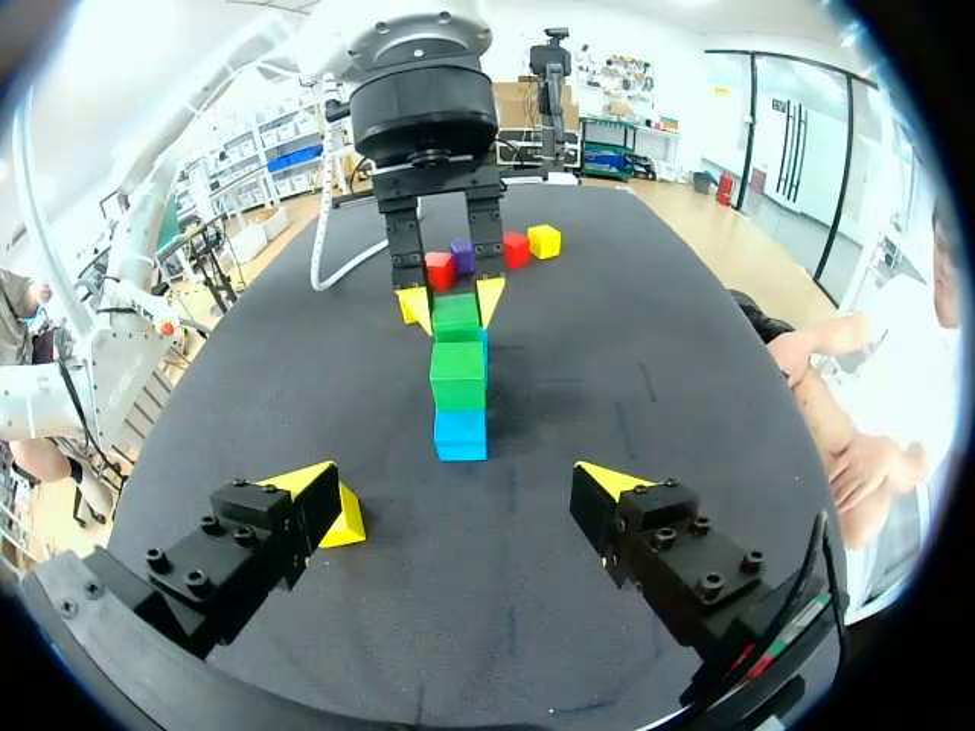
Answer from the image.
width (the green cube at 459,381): 3 centimetres
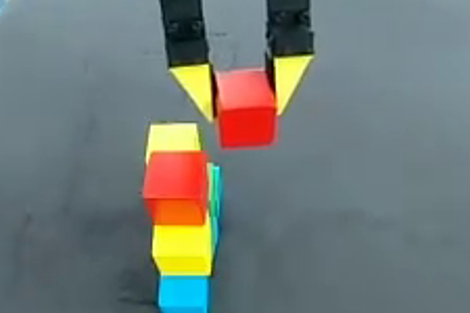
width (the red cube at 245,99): 3 centimetres
